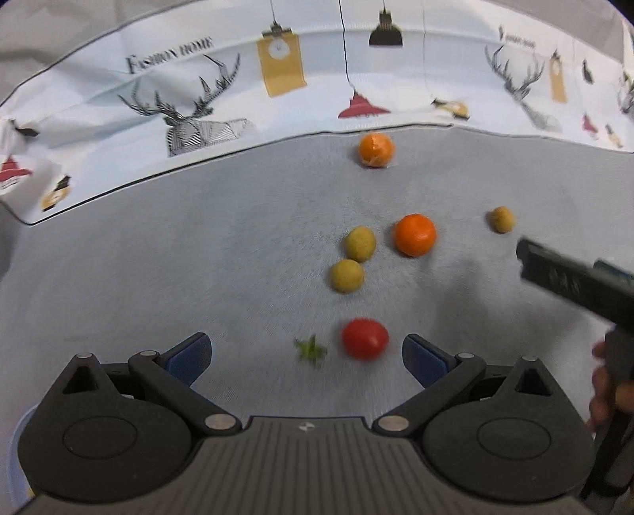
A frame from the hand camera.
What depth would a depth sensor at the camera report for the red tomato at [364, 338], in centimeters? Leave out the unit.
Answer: 19.6
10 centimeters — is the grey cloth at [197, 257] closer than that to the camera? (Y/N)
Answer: N
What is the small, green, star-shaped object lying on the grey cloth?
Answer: A tomato calyx
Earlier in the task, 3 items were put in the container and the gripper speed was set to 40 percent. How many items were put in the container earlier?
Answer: Earlier, 3 items were put in the container.
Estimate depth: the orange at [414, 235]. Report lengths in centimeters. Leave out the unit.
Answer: 23.6
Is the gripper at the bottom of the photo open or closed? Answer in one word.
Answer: Open
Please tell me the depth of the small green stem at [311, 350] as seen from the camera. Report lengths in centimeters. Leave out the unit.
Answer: 21.0
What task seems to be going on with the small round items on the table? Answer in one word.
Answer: Picking
